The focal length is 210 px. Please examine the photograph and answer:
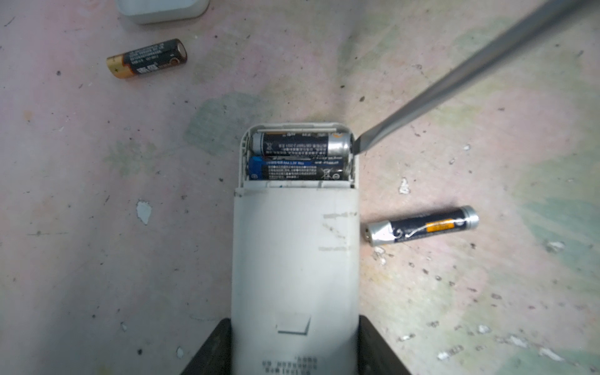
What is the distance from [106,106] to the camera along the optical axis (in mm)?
128

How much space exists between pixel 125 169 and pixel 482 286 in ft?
0.623

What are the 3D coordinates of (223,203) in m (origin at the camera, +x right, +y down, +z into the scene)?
(-0.037, -0.001, 0.112)

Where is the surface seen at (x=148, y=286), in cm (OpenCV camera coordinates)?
(-7.9, 4.2, 11.6)

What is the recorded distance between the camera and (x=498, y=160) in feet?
0.305

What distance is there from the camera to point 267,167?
0.310ft

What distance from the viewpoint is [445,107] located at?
0.320ft

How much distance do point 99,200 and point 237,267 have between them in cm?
10.1

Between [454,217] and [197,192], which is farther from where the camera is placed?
[197,192]

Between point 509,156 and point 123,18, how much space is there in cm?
22.1

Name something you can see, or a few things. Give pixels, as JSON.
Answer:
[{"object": "screwdriver", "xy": [455, 77]}]

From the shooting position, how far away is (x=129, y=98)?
0.412 feet

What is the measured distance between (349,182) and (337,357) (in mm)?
64

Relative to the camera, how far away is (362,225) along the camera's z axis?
0.100 m

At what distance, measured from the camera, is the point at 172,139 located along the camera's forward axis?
119 mm

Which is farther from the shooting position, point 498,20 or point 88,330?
point 88,330

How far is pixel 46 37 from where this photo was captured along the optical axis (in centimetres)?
13.9

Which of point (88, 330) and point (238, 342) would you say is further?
point (88, 330)
